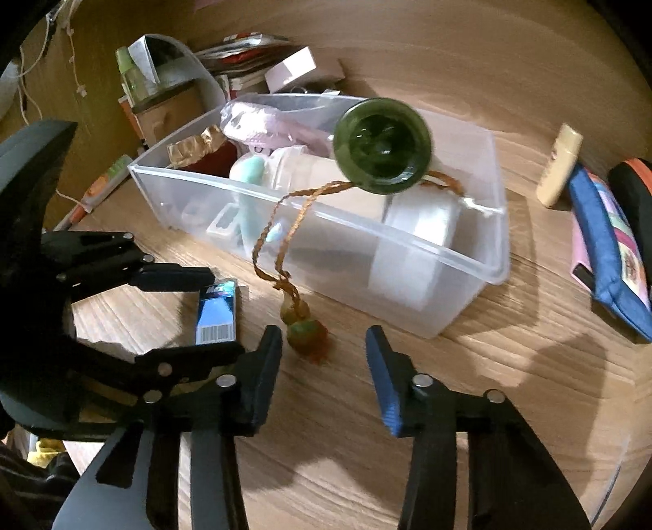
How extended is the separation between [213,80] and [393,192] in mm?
285

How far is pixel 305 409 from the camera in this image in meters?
0.117

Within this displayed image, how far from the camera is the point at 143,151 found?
12.89 inches

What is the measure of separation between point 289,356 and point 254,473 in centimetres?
7.2

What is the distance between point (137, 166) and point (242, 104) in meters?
0.097

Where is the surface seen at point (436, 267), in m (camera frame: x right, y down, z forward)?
(0.042, -0.001, 0.086)

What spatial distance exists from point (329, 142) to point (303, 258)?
0.096 m

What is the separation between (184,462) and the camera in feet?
0.313

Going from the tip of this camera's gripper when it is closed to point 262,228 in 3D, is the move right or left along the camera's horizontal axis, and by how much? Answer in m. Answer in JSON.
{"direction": "left", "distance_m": 0.032}

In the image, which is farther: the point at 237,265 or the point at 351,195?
the point at 237,265

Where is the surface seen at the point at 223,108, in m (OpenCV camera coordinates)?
(-0.080, -0.131, 0.162)

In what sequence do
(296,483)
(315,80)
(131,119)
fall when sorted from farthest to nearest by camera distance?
(131,119) → (315,80) → (296,483)

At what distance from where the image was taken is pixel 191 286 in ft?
0.504

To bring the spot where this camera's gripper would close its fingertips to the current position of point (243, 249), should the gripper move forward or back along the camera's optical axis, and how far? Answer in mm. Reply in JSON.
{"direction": "forward", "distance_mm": 36}

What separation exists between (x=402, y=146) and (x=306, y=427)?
0.137 m

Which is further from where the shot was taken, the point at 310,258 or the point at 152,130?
the point at 152,130

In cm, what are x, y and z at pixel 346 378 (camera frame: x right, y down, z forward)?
(1.3, 5.8, 12.6)

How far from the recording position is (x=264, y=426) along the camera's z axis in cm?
11.2

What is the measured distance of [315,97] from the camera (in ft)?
0.663

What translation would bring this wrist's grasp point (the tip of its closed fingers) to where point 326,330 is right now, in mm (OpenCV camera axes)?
(1, -4, 6)

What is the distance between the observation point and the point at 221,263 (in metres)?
0.182

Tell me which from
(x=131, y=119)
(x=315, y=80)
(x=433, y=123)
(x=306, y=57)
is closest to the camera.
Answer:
(x=433, y=123)

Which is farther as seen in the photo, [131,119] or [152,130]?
[131,119]

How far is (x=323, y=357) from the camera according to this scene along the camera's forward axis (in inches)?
5.29

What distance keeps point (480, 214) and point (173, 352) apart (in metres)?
0.159

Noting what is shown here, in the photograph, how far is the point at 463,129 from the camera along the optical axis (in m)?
0.160

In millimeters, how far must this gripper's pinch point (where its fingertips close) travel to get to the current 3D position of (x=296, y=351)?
19
